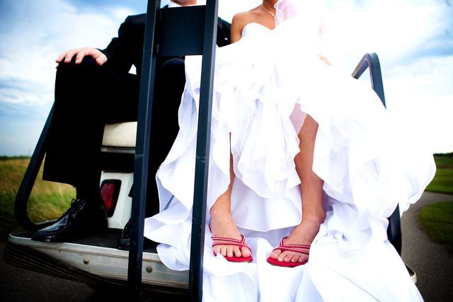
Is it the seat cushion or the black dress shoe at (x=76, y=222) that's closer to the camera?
the black dress shoe
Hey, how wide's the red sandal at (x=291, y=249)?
0.3 ft
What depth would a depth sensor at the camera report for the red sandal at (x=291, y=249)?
3.6 ft
